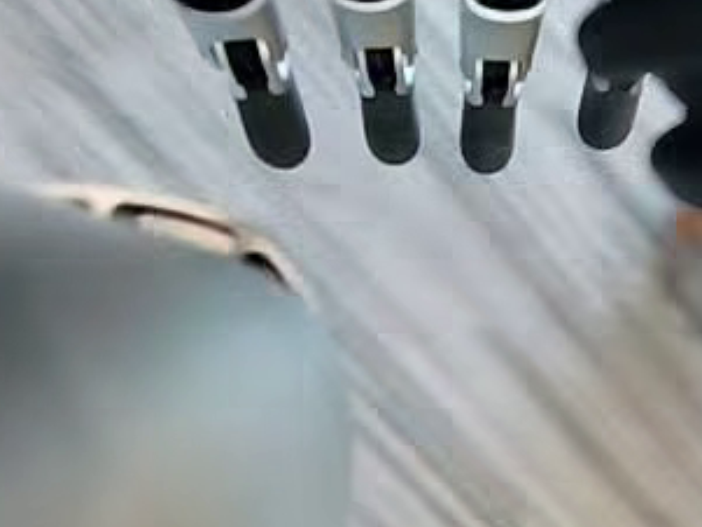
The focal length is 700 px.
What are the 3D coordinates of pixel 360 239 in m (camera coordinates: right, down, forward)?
(0.010, -0.021, 0.607)

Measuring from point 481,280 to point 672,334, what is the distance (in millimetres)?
194

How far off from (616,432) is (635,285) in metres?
0.136

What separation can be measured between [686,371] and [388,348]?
0.282 meters

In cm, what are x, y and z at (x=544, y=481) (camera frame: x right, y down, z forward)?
(17.4, 19.6, 62.0)

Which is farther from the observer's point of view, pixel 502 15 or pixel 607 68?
pixel 502 15

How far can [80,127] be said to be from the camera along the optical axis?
0.591 meters

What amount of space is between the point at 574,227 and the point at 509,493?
0.806ft

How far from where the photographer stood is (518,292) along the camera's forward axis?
608 millimetres

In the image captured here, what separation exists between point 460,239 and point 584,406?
192 millimetres

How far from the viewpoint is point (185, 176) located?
602 millimetres

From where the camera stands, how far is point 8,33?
23.08 inches

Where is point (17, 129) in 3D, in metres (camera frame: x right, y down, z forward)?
(-0.248, -0.103, 0.587)

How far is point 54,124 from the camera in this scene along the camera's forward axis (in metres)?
0.589

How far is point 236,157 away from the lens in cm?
60.8

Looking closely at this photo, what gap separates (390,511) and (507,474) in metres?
0.107

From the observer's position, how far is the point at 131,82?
0.595 metres

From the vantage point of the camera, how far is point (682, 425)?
0.623 metres

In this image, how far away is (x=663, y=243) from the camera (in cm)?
61.7
